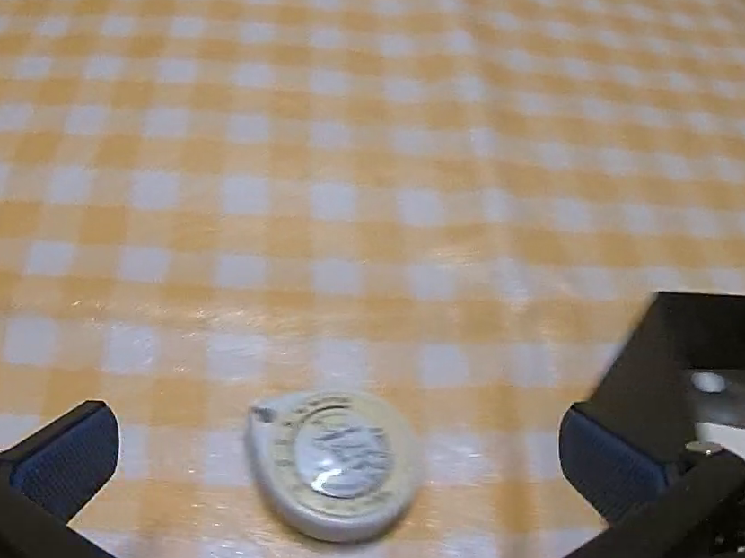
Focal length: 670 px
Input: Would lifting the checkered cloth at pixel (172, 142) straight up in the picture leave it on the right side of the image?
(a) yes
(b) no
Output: b
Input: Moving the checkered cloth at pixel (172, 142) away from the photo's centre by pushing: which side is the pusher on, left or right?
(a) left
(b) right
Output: b
